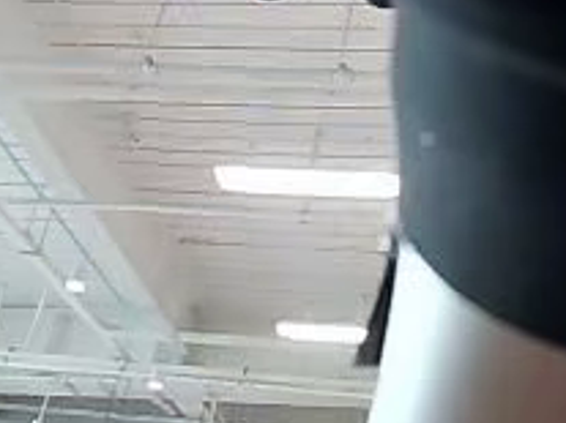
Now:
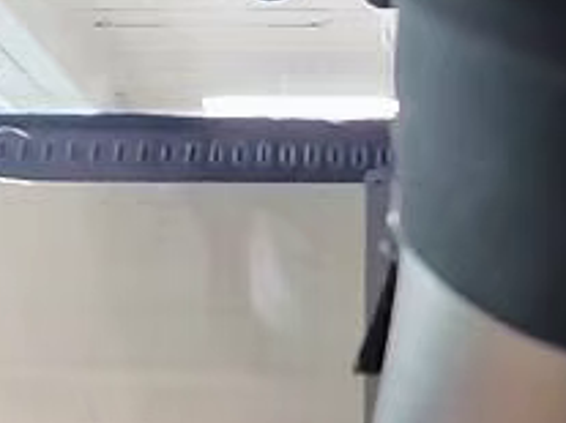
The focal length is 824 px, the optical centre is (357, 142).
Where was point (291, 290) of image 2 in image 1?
out of view
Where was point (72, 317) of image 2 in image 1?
out of view
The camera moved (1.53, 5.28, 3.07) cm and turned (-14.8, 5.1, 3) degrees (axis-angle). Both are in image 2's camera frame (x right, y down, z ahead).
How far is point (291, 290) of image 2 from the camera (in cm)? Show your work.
In image 1: out of view, so can't triangulate
Depth by eye ~ 12.0 cm
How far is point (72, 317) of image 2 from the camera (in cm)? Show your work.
In image 1: out of view, so can't triangulate
Depth by eye ~ 12.5 cm
